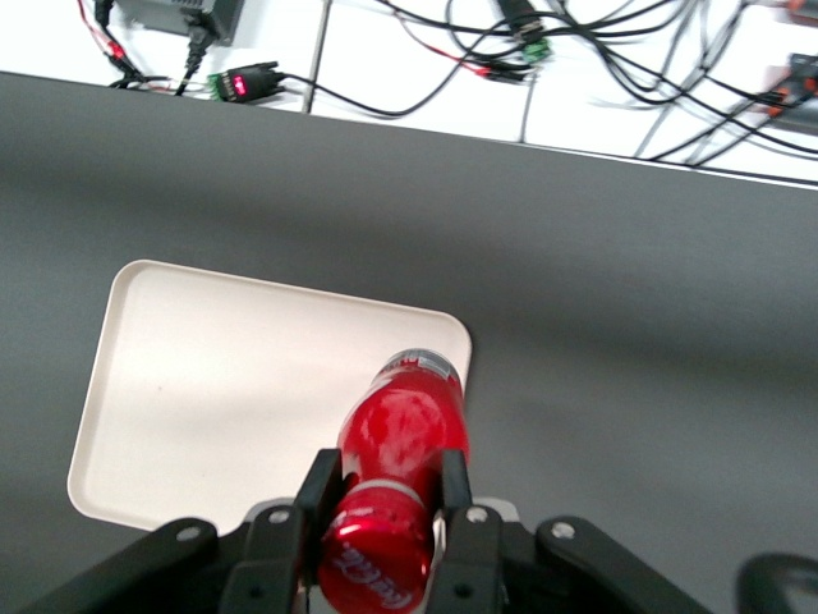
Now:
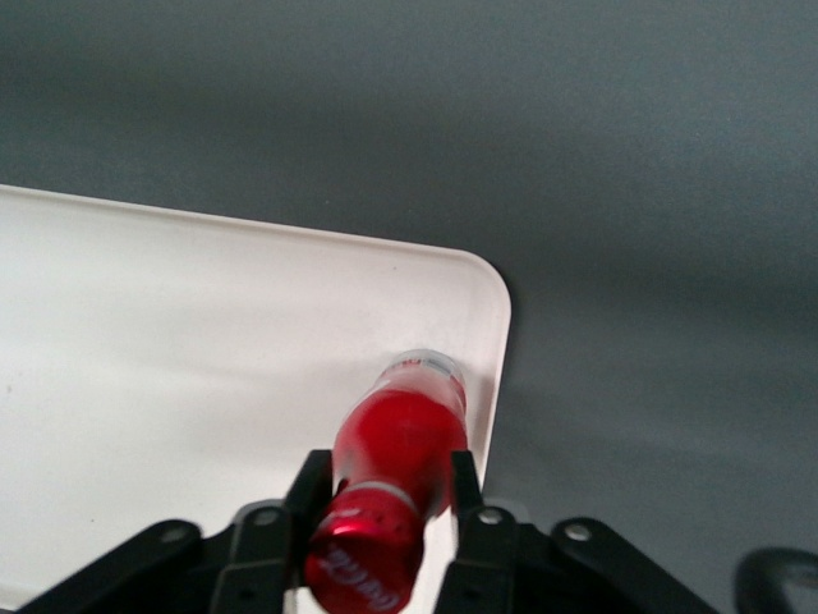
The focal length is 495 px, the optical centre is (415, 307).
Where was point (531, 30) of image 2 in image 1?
[485, 190]
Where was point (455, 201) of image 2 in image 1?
[440, 284]
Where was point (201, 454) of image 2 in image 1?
[277, 434]
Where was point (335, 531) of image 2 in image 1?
moved
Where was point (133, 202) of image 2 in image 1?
[248, 277]
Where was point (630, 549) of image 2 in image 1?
on the gripper
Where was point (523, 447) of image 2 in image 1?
[477, 434]
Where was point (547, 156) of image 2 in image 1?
[494, 261]
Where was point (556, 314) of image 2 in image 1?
[498, 352]
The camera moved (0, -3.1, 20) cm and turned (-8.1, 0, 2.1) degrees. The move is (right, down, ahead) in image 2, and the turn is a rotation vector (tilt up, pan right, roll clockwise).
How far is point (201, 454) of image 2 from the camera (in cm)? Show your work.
Match in image 1: (277, 434)
Lens distortion: small
Without the rotation = (277, 434) rotated by (8.1, 0, -2.1) degrees = (284, 366)
Disparity in y = 366 - 454 = -88 px
Pixels from centre = 366 - 307 = 59 px
Depth = (focal length × move down - pixels from centre × move ahead) / disparity = (495 × (-3.1) - 59 × 20) / (-88) = (-1534.5 - 1180) / (-88) = -2714.5 / (-88) = 30.8 cm
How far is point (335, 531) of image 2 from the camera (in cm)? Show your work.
Match in image 1: it moved, so can't triangulate
Depth by eye ≈ 11.4 cm
